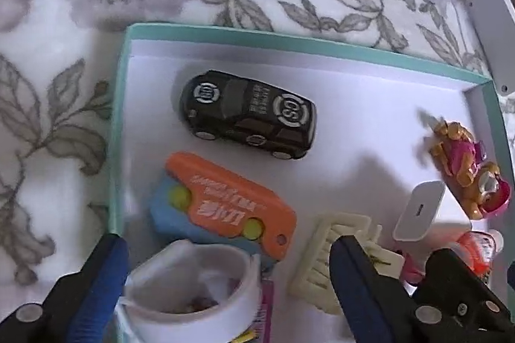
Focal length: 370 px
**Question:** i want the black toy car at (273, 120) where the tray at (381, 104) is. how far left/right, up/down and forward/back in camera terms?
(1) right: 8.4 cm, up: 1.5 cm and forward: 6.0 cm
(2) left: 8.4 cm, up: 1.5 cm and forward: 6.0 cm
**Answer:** (1) right: 8.4 cm, up: 1.5 cm and forward: 6.0 cm

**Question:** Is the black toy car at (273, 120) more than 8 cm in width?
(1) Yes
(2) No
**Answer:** (2) No

